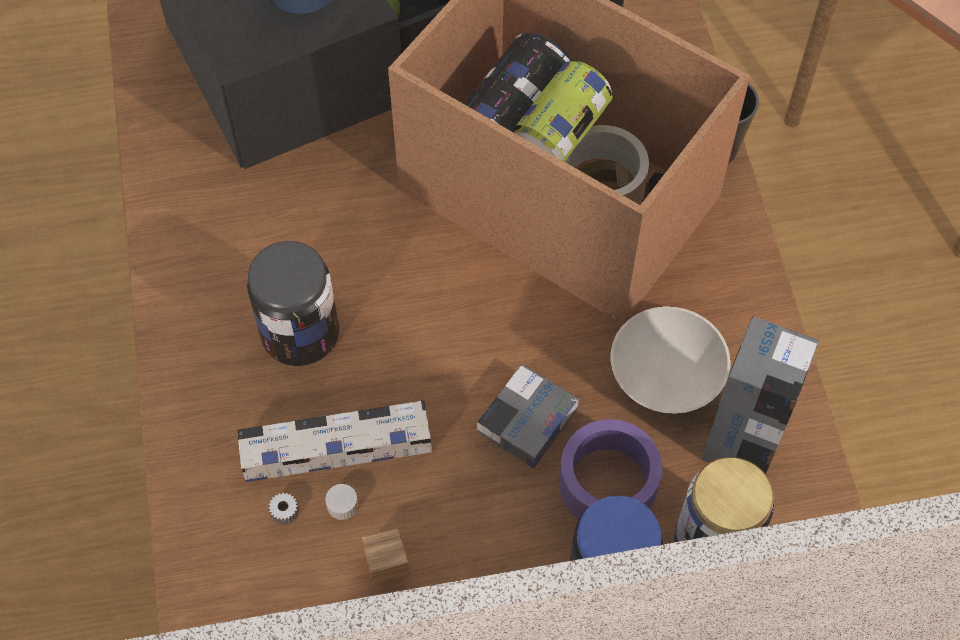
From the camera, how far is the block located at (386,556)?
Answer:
The camera is 4.8 feet from the block located at (386,556).
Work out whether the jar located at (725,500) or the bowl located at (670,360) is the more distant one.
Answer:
Probably the bowl.
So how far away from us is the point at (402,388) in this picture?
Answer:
The camera is 5.2 feet from the point at (402,388).
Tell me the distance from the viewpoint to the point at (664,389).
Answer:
It's roughly 5.2 feet from the lens.
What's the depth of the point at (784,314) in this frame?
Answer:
I'd say 5.3 feet.
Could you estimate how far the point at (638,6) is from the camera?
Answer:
It's roughly 6.0 feet from the lens.
